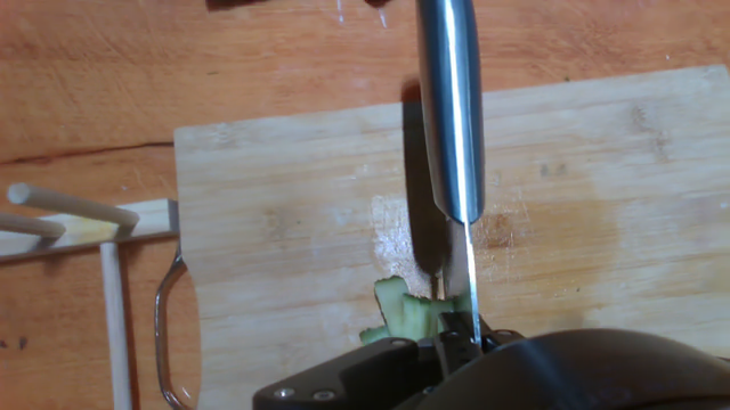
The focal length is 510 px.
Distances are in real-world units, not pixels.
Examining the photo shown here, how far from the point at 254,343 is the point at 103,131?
0.164 metres

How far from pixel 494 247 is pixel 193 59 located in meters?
0.220

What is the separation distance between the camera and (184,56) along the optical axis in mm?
329

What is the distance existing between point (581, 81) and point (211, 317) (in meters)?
0.252

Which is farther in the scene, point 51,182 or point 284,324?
point 51,182

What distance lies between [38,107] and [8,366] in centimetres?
15.7

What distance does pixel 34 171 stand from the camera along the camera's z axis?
0.319 m

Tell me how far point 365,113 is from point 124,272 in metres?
0.172

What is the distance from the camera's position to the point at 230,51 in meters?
0.329

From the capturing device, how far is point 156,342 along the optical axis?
0.986 feet

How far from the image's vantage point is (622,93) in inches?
11.88

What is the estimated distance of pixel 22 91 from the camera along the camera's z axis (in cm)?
32.6

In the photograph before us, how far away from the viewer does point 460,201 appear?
17.5 centimetres

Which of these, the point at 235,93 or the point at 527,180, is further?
the point at 235,93

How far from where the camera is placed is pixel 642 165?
0.968ft

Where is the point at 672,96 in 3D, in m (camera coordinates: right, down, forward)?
(0.175, -0.064, 0.301)

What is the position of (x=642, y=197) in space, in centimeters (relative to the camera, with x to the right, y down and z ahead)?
(15.3, -0.5, 29.2)

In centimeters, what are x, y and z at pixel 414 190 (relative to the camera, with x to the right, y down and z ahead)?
(2.5, -0.9, 29.8)

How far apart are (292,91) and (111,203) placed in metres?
0.130

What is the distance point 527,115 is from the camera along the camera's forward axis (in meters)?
0.301
